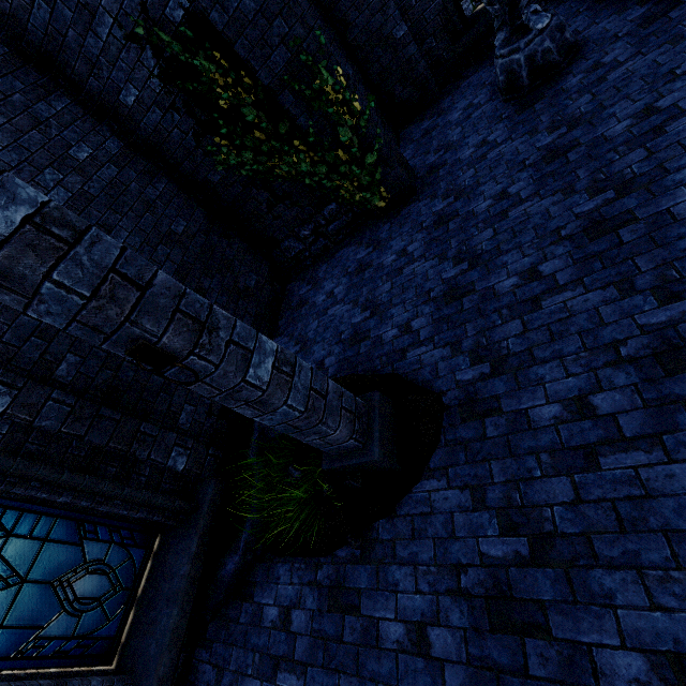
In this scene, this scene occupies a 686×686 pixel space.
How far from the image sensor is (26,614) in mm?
3344

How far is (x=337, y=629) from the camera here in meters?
3.00

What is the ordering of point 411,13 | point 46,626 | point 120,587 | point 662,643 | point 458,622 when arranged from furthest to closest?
point 411,13 > point 120,587 > point 46,626 > point 458,622 > point 662,643

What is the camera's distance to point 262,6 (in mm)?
4133

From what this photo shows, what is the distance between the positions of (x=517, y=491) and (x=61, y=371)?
4.79m

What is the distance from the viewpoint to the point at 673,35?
3.88m

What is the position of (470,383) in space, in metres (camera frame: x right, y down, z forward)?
(1.25, 0.39, 3.36)

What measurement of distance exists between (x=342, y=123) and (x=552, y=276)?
12.0ft

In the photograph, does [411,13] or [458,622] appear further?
[411,13]

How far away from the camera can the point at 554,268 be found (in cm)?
338

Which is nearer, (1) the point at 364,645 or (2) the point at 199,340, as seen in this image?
(2) the point at 199,340

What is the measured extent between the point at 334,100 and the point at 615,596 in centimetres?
581

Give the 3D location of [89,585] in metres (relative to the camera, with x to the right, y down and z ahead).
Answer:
(-2.78, 2.66, 3.76)

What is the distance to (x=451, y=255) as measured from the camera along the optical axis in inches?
177

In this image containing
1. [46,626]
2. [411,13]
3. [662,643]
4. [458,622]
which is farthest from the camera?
[411,13]

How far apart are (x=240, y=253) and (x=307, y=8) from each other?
4222 mm

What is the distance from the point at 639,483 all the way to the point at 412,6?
27.3 feet

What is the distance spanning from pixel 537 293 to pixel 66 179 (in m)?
6.12

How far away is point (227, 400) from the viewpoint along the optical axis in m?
2.58

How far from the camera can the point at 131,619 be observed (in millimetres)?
3895

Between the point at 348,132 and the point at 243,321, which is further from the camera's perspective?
the point at 243,321

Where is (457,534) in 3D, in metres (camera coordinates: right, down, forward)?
(0.92, 1.54, 2.75)

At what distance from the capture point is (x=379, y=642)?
2725 millimetres
